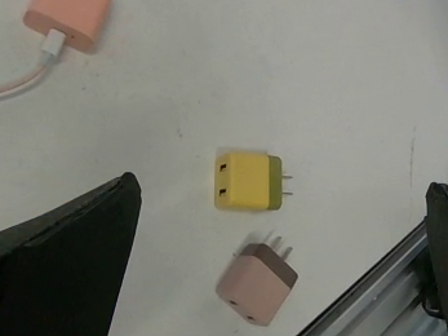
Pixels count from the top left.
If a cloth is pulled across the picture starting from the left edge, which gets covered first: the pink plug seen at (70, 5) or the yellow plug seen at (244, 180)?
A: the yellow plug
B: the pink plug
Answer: B: the pink plug
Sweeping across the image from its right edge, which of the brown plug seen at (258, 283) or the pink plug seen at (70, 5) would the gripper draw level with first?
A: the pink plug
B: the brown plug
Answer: B: the brown plug
